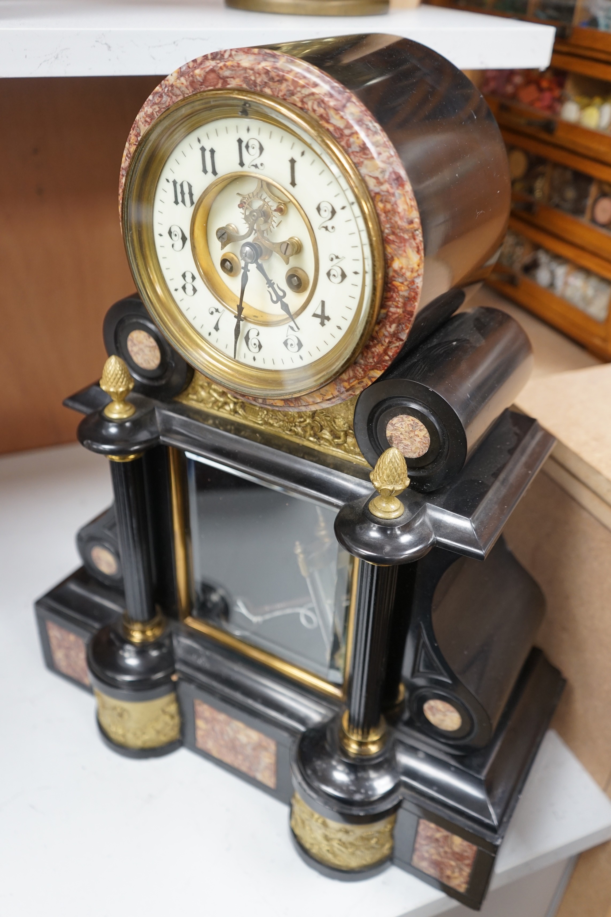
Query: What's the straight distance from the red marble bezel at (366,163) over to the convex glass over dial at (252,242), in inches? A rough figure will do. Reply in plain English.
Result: Straight-line distance, the red marble bezel at (366,163) to the convex glass over dial at (252,242): 3 inches.
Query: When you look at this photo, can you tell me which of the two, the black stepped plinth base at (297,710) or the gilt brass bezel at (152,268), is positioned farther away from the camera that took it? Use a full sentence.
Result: Of the black stepped plinth base at (297,710) and the gilt brass bezel at (152,268), the more remote from the camera is the black stepped plinth base.
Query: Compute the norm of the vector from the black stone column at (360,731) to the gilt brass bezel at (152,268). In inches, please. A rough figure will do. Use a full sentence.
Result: The real-world distance between the black stone column at (360,731) and the gilt brass bezel at (152,268) is approximately 10 inches.
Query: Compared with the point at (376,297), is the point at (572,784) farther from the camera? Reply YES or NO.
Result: YES
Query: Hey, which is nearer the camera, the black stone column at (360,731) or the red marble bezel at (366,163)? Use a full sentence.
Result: Between the black stone column at (360,731) and the red marble bezel at (366,163), the lens is nearest to the red marble bezel.
